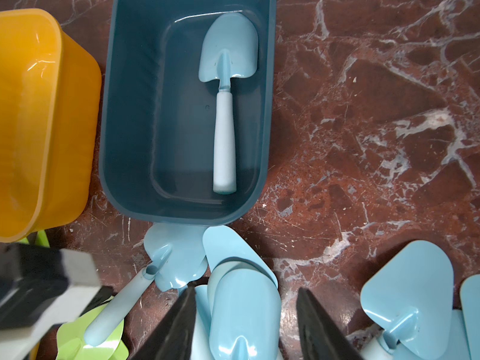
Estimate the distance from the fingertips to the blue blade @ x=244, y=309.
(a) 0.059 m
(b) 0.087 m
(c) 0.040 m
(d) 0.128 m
d
